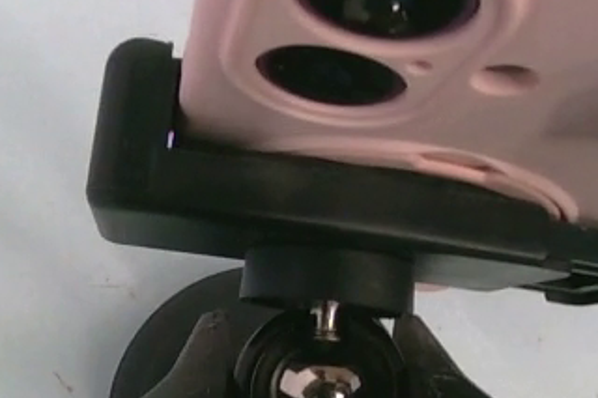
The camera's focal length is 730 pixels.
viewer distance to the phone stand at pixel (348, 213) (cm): 9.6
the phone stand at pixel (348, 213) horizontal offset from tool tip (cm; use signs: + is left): -0.4
